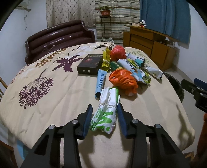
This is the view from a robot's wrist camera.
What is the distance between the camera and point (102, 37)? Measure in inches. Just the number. 82.3
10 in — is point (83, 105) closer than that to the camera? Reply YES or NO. YES
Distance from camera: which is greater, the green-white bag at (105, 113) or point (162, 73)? point (162, 73)
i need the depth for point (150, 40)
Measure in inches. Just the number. 44.8
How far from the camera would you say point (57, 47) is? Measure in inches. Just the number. 59.3
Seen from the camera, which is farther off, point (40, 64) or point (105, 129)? point (40, 64)
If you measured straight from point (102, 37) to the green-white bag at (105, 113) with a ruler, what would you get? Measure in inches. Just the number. 98.8
